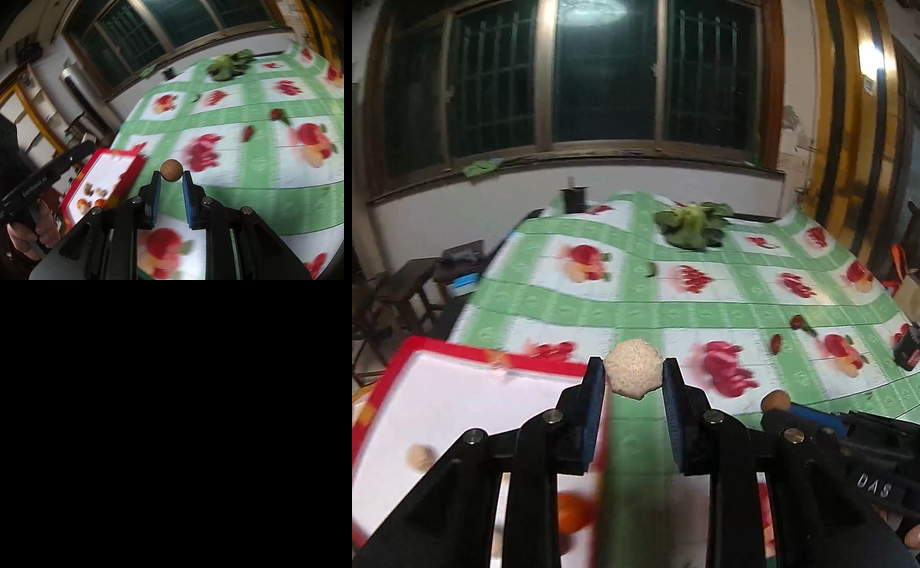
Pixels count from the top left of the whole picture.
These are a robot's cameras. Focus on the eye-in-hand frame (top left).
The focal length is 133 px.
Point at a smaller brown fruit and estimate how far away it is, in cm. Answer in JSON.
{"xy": [171, 173], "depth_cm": 11.8}
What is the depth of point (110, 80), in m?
1.828
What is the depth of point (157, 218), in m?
0.178
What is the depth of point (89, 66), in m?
1.580
